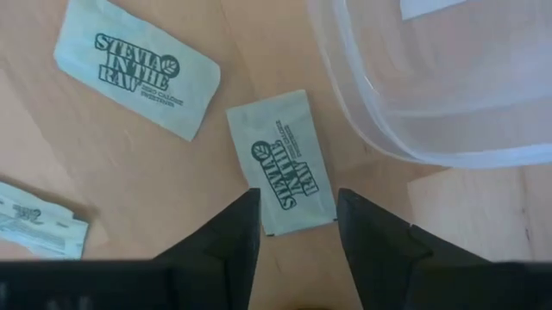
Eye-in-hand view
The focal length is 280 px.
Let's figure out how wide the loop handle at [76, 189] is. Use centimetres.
not in frame

Do you see a flat paper packet anywhere? Yes or no?
yes

